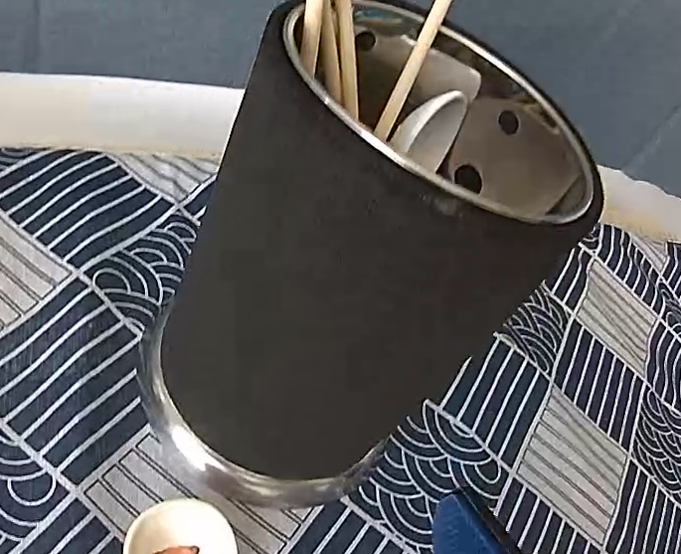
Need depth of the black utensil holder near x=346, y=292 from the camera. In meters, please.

Close to 0.155 meters.

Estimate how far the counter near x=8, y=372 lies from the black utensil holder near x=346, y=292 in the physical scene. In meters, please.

I'd say 0.155 meters.

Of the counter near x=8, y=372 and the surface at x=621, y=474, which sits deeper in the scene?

I think the surface at x=621, y=474.

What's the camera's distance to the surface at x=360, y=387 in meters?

I'd estimate 0.184 meters.

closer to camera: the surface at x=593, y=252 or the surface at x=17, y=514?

The surface at x=17, y=514 is closer to the camera.

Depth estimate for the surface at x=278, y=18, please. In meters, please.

Roughly 0.156 meters.

